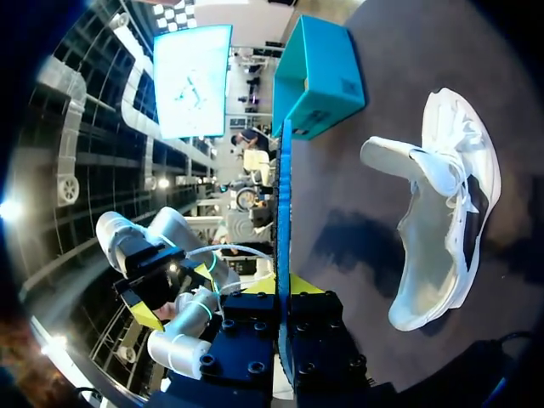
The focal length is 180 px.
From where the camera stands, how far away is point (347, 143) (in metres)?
0.418

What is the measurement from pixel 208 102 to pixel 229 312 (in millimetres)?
1589

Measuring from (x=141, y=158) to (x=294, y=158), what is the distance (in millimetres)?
5745

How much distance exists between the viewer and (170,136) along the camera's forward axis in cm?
132.5

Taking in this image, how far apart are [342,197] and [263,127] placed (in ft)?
13.743

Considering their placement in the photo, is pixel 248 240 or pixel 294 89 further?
pixel 248 240

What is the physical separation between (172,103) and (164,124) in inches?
8.74

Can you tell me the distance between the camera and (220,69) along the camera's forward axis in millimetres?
998

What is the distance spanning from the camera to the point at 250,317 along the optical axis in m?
0.074

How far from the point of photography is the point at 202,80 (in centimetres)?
103.6

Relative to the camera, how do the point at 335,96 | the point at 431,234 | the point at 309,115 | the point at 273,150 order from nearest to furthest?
1. the point at 431,234
2. the point at 335,96
3. the point at 309,115
4. the point at 273,150

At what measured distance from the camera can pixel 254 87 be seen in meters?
5.589

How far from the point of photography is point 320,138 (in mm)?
568

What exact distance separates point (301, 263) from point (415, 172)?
741mm

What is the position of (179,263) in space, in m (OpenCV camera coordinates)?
(-0.155, 0.082, 0.225)

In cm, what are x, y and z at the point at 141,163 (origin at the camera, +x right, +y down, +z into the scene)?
(-447.0, -142.2, 418.0)

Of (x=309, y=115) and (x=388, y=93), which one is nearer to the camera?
(x=388, y=93)

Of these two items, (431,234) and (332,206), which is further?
(332,206)

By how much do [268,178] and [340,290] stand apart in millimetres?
2632

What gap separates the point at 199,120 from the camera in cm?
131.3

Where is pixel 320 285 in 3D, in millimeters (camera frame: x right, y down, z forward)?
(130, 274, 593)

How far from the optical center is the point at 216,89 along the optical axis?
1132mm

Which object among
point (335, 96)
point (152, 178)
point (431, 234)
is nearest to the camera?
point (431, 234)
